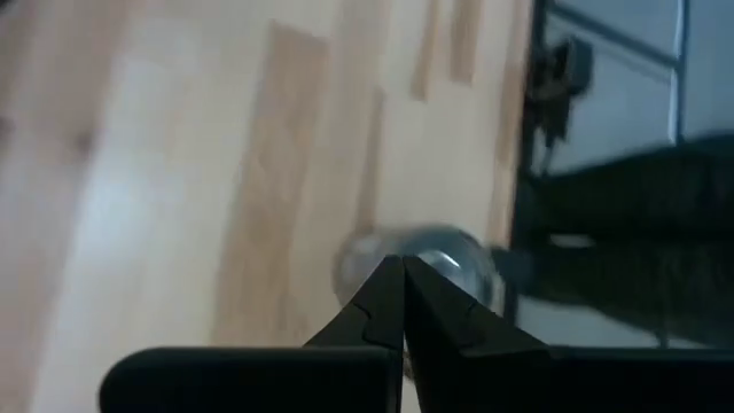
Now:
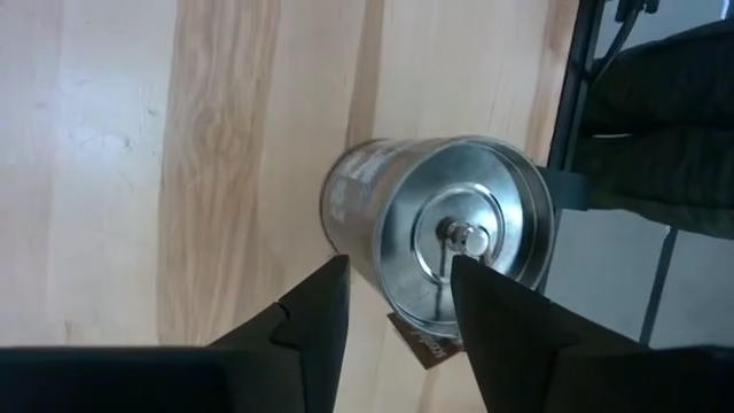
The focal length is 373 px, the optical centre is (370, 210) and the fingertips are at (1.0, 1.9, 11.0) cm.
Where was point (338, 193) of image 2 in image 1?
[349, 263]
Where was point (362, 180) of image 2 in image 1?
[369, 251]
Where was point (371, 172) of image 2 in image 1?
[373, 249]
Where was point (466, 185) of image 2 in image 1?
[434, 251]
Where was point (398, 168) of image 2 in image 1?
[392, 246]
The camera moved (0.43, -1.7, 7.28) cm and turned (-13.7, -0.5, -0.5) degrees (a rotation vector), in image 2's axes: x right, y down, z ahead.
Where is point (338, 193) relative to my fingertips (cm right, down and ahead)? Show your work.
In image 1: (349, 263)
Lens distortion: small
With the camera's turn undone = (349, 263) rotated by (13.7, 0.5, 0.5) degrees = (352, 173)
Disparity in y = 173 - 193 = -20 px
Pixels from centre = 173 - 210 = -37 px
Depth = (focal length × move down - pixels from centre × move ahead) / disparity = (373 × (-1.7) - (-37) × 7.28) / (-20) = (-634.1 - (-269.36)) / (-20) = -364.74 / (-20) = 18.2 cm
Right of the camera = (x - centre x) × depth / focal length = (338 - 370) × 18.2 / 373 = -1.6 cm
Down from the camera = (y - centre y) × depth / focal length = (193 - 210) × 18.2 / 373 = -0.8 cm
Offset = (right, down, depth) - fingertips = (-1.6, -0.8, 18.2) - (1.0, 1.9, 11.0) = (-2.6, -2.7, 7.2) cm
Between the fingers? no
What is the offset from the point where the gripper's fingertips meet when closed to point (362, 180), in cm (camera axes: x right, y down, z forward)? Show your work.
In image 1: (369, 251)
Lens distortion: small
With the camera's turn undone = (369, 251) rotated by (13.7, 0.5, 0.5) degrees = (372, 161)
Disparity in y = 161 - 180 = -19 px
Pixels from centre = 161 - 210 = -49 px
Depth = (focal length × move down - pixels from centre × move ahead) / disparity = (373 × (-1.7) - (-49) × 7.28) / (-19) = (-634.1 - (-356.72)) / (-19) = -277.38 / (-19) = 14.6 cm
Right of the camera = (x - centre x) × depth / focal length = (362 - 370) × 14.6 / 373 = -0.3 cm
Down from the camera = (y - centre y) × depth / focal length = (180 - 210) × 14.6 / 373 = -1.2 cm
Offset = (right, down, depth) - fingertips = (-0.3, -1.2, 14.6) - (1.0, 1.9, 11.0) = (-1.3, -3.1, 3.6) cm
Between the fingers? no
